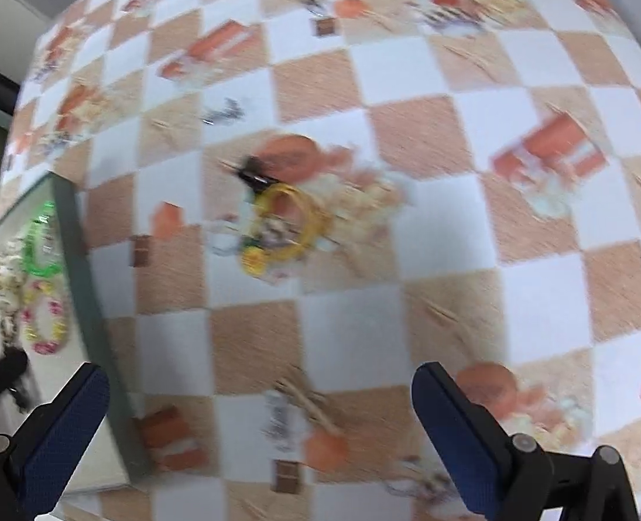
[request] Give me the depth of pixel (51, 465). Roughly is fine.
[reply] 6 cm
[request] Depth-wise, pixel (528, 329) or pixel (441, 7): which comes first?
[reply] Pixel (528, 329)
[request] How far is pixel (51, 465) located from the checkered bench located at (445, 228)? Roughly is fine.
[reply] 23 cm
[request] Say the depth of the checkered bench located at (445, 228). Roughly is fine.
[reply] 22 cm
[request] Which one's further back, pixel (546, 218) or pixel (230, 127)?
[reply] Pixel (230, 127)
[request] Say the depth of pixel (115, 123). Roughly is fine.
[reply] 30 cm
